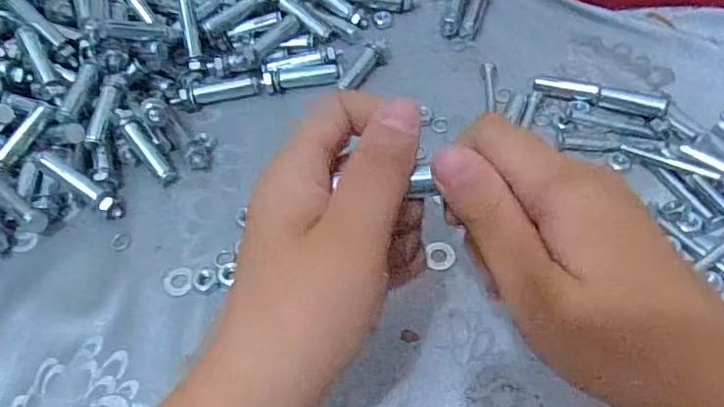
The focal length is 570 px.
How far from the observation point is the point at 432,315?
27.5 cm

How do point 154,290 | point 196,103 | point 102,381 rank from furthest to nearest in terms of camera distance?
point 196,103 > point 154,290 > point 102,381

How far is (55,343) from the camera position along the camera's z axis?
28.4 centimetres

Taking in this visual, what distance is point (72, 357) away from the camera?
0.281m

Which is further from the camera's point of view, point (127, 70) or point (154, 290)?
point (127, 70)

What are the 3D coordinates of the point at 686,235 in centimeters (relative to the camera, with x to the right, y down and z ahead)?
(16.7, 1.7, 29.1)

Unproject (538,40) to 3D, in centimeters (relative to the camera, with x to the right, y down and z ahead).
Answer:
(12.2, -11.3, 39.4)

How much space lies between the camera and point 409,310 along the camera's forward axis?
280 mm

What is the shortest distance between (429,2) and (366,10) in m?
0.048

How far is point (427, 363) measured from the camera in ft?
0.872

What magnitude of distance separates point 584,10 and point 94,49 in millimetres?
332

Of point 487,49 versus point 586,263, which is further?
point 487,49

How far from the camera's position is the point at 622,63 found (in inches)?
14.67

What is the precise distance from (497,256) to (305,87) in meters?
0.234

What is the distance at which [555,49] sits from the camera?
0.385 m

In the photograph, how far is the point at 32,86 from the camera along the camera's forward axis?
0.354m

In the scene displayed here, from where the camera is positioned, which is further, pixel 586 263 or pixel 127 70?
pixel 127 70

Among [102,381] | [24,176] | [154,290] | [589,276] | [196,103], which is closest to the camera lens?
[589,276]

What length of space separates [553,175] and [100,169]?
0.267 meters

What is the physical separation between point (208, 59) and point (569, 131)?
0.793 feet

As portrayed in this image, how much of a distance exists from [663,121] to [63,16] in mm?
381

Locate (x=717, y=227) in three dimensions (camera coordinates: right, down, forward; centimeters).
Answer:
(18.3, 1.2, 29.2)

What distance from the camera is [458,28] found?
0.401 meters
